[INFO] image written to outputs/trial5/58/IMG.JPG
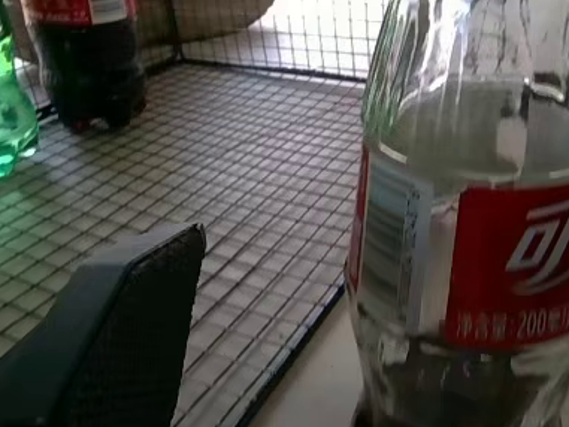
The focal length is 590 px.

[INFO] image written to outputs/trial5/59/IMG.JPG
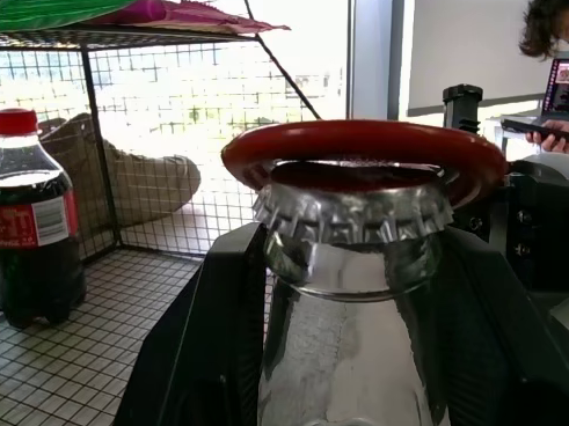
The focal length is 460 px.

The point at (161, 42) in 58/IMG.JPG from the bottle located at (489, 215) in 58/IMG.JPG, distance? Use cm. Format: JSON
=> {"answer_cm": 44.5}
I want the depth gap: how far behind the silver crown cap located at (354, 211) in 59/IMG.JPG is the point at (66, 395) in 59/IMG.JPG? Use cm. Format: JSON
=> {"answer_cm": 20.5}
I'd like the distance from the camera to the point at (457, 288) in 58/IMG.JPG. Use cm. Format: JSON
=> {"answer_cm": 10.6}
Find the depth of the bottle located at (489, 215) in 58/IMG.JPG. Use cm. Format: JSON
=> {"answer_cm": 10.0}
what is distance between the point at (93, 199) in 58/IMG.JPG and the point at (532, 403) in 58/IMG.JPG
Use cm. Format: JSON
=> {"answer_cm": 24.5}
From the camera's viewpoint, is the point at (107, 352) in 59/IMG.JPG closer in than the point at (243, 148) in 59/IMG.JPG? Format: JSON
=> {"answer": false}
